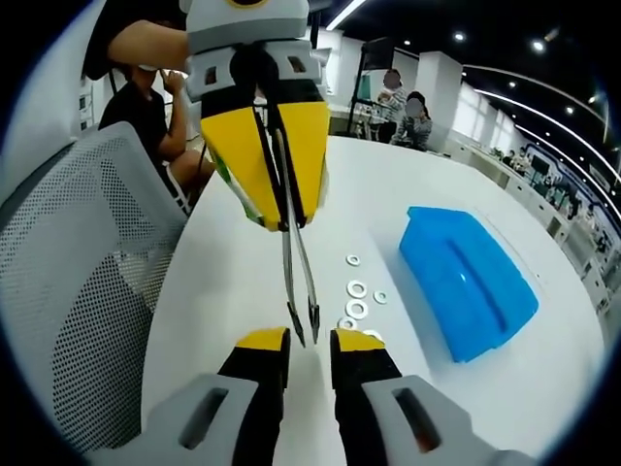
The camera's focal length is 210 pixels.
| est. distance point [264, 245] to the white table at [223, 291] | 6.8 cm |
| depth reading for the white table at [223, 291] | 15.9 cm |
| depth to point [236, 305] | 15.1 cm |
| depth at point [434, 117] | 301.7 cm |
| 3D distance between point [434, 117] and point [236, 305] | 449.2 cm |
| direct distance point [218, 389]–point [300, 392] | 8.1 cm |
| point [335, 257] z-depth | 20.6 cm |
